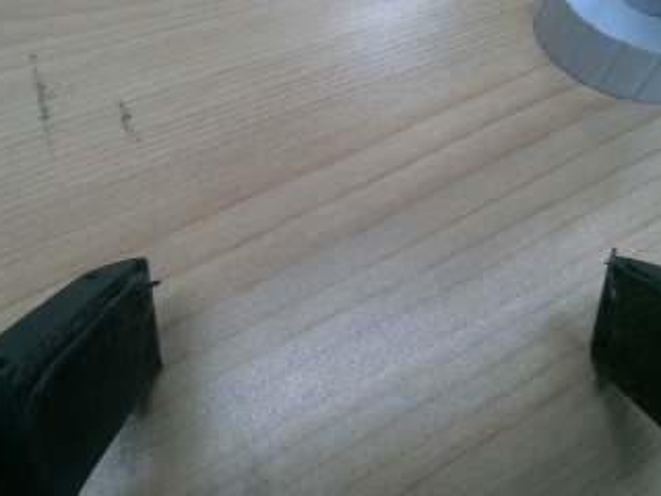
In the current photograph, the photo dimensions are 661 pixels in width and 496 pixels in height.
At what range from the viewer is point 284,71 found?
0.428 feet

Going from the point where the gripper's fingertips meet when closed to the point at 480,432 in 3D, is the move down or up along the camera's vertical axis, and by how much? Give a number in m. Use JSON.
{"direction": "down", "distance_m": 0.028}

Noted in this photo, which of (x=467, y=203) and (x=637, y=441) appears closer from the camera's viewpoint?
(x=637, y=441)

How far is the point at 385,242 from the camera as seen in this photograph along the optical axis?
0.106 m

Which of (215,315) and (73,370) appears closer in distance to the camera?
(73,370)

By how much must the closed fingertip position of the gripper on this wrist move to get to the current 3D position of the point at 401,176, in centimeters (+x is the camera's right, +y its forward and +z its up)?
(0.9, 0.0, 2.6)

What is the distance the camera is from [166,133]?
12.0 centimetres

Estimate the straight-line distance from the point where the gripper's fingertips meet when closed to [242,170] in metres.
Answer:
0.042

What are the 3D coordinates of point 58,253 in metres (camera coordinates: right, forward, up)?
(-0.064, 0.104, -0.001)

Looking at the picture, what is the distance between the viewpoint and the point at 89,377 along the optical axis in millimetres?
65

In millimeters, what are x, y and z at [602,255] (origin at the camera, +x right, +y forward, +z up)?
(63, 104, -2)

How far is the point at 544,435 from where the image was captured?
3.42 inches

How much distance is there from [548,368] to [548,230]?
0.033m

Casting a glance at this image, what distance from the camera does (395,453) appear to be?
0.085 meters

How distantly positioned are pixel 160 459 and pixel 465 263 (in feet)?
0.249

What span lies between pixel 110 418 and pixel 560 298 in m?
0.092

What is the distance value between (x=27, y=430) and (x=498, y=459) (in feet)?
0.254

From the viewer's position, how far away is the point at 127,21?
0.461 feet

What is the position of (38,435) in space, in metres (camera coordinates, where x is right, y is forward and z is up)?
(-0.036, 0.054, -0.023)

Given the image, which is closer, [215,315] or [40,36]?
[215,315]

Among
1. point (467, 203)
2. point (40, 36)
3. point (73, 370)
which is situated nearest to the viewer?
point (73, 370)

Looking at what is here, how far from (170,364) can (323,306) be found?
0.112 feet

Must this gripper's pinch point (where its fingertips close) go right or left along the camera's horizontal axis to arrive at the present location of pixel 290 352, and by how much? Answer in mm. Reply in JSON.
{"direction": "left", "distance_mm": 17}

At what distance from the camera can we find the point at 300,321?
0.097m

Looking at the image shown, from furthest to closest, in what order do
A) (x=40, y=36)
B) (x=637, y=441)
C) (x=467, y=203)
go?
(x=40, y=36)
(x=467, y=203)
(x=637, y=441)

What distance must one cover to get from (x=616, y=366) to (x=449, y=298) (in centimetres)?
3.3

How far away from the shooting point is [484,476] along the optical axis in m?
0.084
